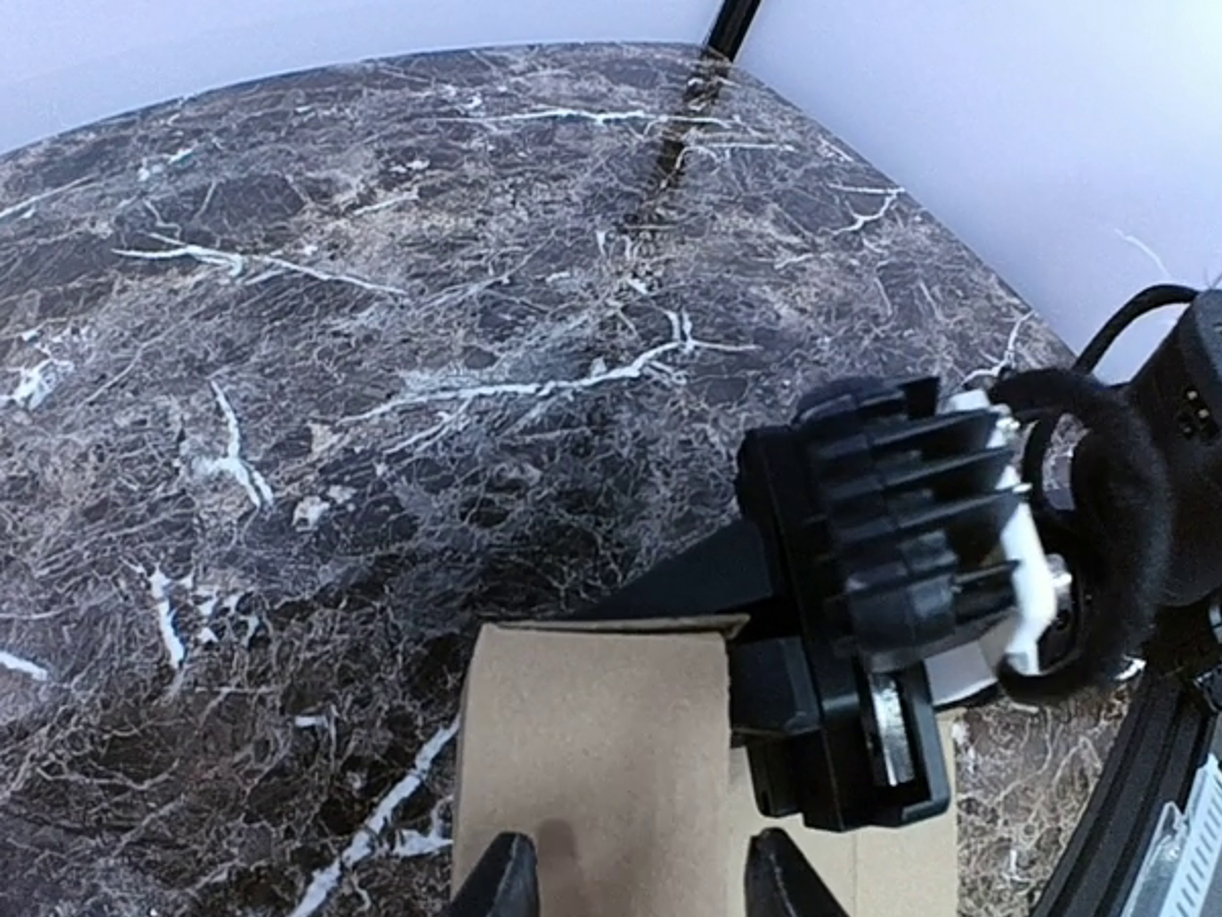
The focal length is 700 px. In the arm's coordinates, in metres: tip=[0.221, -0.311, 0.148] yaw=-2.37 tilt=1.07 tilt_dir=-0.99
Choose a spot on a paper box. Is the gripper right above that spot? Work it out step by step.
Paper box: pixel (601, 754)
Going straight down, the gripper lands at: (611, 872)
Error right in the image ≈ -0.002 m
Error up in the image ≈ 0.022 m
Image right, in the arm's axes = (cos(yaw), sin(yaw)) = (cos(-2.37), sin(-2.37)) = (-0.717, -0.697)
Image up, in the arm's axes = (-sin(yaw), cos(yaw)) = (0.697, -0.717)
Move = error right × image right + error up × image up = -0.002 × (-0.717, -0.697) + 0.022 × (0.697, -0.717) = (0.017, -0.014) m
Goal = tip + move = (0.221, -0.311) + (0.017, -0.014) = (0.238, -0.325) m
Length of the move = √(0.017² + (-0.014)²) = 0.022 m
Lined up (within 0.02 m)? 0.022 ≥ 0.02, so no
